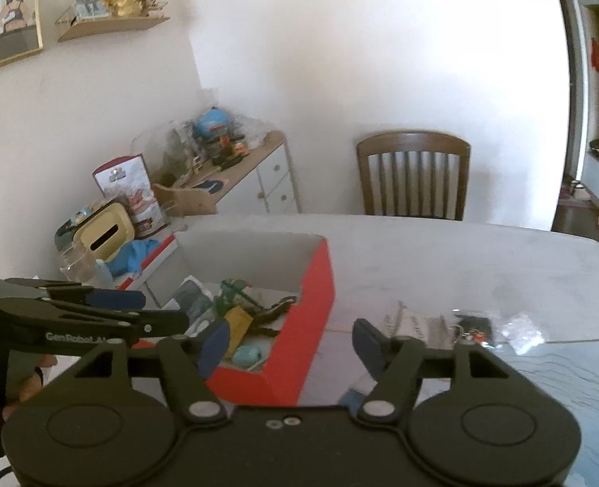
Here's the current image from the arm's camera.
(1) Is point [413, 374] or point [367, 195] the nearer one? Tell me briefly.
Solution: Out of point [413, 374] and point [367, 195], closest to the camera is point [413, 374].
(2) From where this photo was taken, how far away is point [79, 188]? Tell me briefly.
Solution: Measured from the camera, point [79, 188] is 692mm away.
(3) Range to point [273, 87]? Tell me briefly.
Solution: Looking through the camera, point [273, 87] is about 1119mm away.
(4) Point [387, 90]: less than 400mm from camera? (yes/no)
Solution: no
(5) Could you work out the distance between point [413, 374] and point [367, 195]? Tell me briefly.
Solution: The distance of point [413, 374] from point [367, 195] is about 1147mm.
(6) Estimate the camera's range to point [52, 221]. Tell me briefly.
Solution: Looking through the camera, point [52, 221] is about 609mm away.
